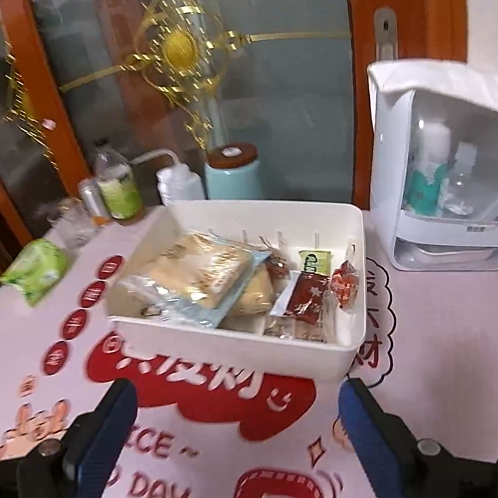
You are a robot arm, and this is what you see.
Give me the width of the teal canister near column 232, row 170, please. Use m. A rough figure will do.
0.09 meters
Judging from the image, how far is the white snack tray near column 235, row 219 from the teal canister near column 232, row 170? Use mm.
83 millimeters
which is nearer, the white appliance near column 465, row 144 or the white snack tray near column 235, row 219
the white appliance
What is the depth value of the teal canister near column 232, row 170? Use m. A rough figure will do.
0.50 meters
